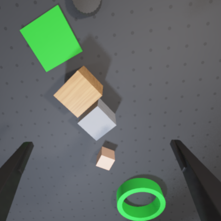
the block at pixel (79,92) compared to the spot at (160,197), nearer: the block at pixel (79,92)
the cube at pixel (97,119) distance from viewpoint: 21.8 centimeters
measured depth of the spot at (72,146): 28.1 centimeters
lens-to-spot at (119,91) distance: 24.4 centimeters
the tile at pixel (51,38)-the spot at (134,125) closer to camera: the tile at pixel (51,38)
the spot at (138,23) depth from viewpoint: 20.8 centimeters
